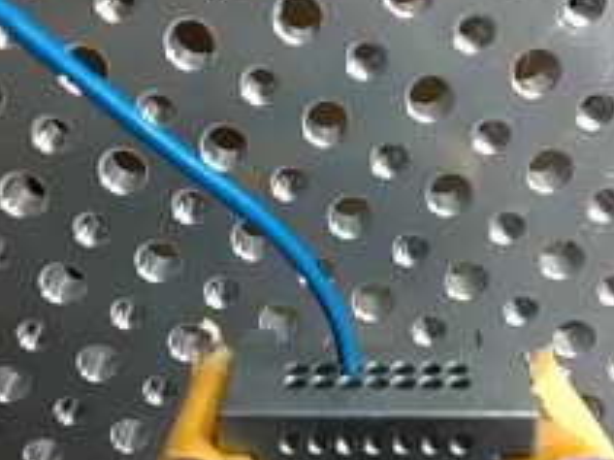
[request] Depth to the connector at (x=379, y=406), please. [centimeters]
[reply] 11.2 centimeters
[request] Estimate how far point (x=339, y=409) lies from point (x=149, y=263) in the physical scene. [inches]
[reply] 3.2 inches
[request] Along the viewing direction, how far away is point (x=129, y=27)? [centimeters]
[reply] 15.9 centimeters
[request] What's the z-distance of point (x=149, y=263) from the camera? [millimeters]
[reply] 182 millimeters
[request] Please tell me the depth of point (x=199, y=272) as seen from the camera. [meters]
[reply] 0.180 meters
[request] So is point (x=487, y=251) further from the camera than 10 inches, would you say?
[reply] No
